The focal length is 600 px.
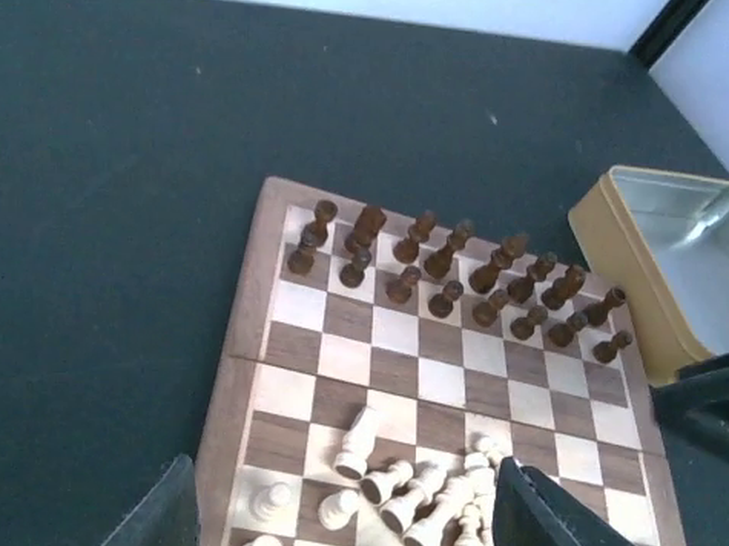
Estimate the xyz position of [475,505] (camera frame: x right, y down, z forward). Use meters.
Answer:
(0.058, 0.122, 0.312)

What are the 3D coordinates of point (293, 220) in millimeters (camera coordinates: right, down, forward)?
(-47, -35, 395)

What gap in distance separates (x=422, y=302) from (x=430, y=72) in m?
0.30

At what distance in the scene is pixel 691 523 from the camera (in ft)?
1.30

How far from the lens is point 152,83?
0.46 m

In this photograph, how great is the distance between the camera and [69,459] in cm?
28.7

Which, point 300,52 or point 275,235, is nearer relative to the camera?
point 275,235

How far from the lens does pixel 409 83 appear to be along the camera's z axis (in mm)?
580

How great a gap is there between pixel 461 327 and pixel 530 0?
498 millimetres

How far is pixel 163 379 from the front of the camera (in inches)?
12.90

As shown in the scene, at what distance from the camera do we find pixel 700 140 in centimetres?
72.9

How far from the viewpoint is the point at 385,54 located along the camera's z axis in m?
0.60

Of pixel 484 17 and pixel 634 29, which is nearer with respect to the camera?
pixel 484 17

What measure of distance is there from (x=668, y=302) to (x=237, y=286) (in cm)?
30.5

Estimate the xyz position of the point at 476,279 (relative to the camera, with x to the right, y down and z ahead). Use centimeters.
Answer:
(7.6, 0.5, 41.2)

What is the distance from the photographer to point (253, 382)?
318mm

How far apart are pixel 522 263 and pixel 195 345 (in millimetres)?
244

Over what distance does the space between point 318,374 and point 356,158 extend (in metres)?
0.21

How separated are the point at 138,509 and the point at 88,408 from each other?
0.26 metres

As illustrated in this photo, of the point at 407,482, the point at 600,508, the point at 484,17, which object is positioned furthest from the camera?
the point at 484,17

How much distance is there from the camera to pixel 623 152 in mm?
647

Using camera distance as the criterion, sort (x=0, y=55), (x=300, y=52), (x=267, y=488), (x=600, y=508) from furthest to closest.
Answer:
(x=300, y=52) → (x=0, y=55) → (x=600, y=508) → (x=267, y=488)

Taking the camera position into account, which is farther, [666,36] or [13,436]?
[666,36]
